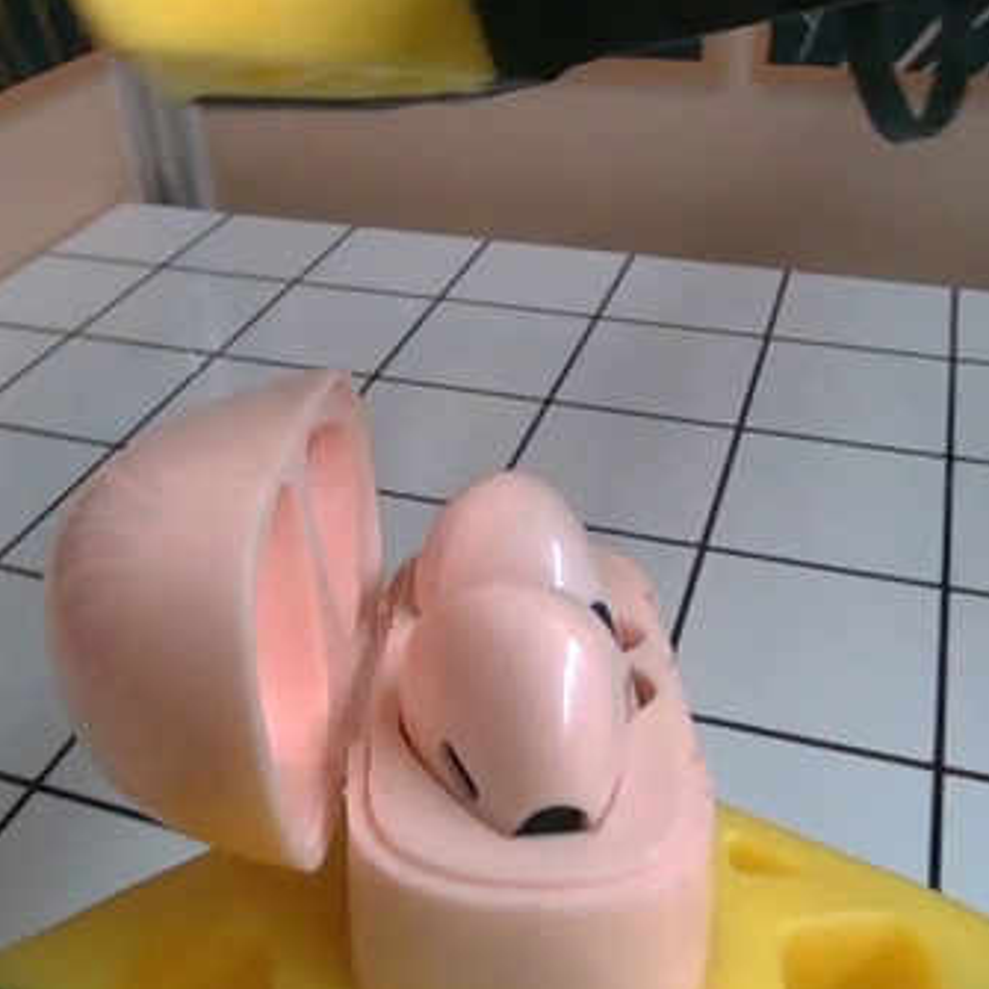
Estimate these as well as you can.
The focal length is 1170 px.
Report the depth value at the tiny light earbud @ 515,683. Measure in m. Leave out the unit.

0.063

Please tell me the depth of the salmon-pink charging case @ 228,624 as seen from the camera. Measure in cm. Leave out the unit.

6.0

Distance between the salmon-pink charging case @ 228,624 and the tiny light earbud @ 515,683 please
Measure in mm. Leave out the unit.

15

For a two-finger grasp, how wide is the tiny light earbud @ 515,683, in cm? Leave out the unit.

1.3

